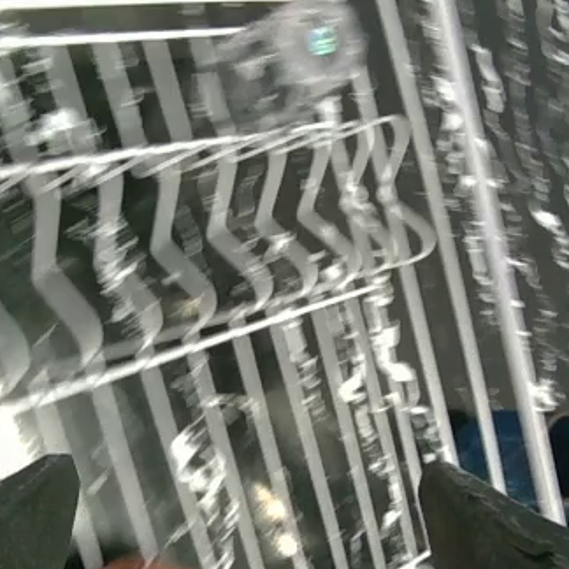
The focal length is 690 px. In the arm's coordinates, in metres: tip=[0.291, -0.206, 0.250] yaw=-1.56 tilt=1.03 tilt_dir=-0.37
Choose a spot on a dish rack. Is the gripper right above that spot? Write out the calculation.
Dish rack: at (139, 274)
Spot straight below the gripper: (2, 443)
Gap right in the image ≈ 0.072 m
Gap up in the image ≈ 0.096 m
Image right, in the arm's axes = (cos(yaw), sin(yaw)) = (cos(-1.56), sin(-1.56)) = (0.011, -1.000)
Image up, in the arm's axes = (-sin(yaw), cos(yaw)) = (1.000, 0.011)
Move = gap right * image right + gap up * image up = 0.072 * (0.011, -1.000) + 0.096 * (1.000, 0.011) = (0.097, -0.071) m
Target = tip + move = (0.291, -0.206) + (0.097, -0.071) = (0.388, -0.277) m
Distance to move = sqrt(0.097^2 + (-0.071)^2) = 0.120 m
Lined up (within 0.02 m)? 0.120 >= 0.02, so no
